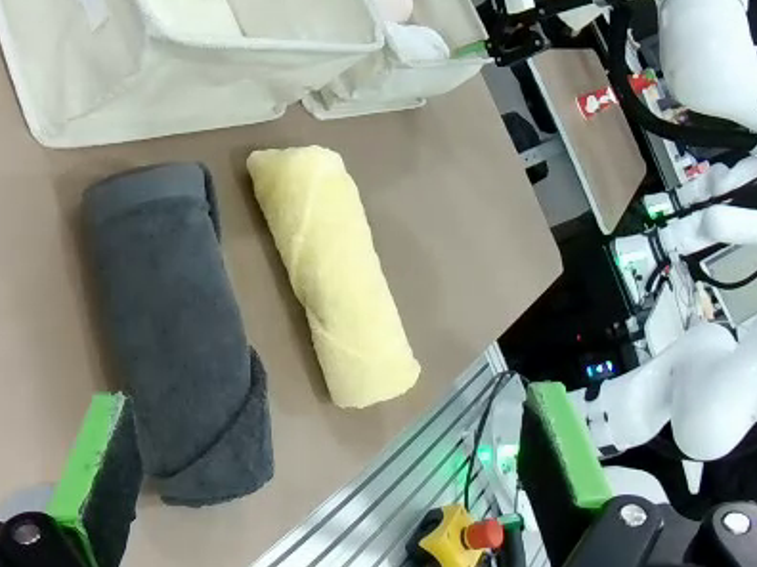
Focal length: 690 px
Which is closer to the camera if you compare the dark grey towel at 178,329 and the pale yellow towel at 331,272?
the dark grey towel
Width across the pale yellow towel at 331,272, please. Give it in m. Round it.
0.08 meters
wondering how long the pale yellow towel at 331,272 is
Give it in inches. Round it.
8 inches
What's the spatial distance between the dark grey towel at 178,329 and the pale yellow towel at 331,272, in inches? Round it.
7 inches
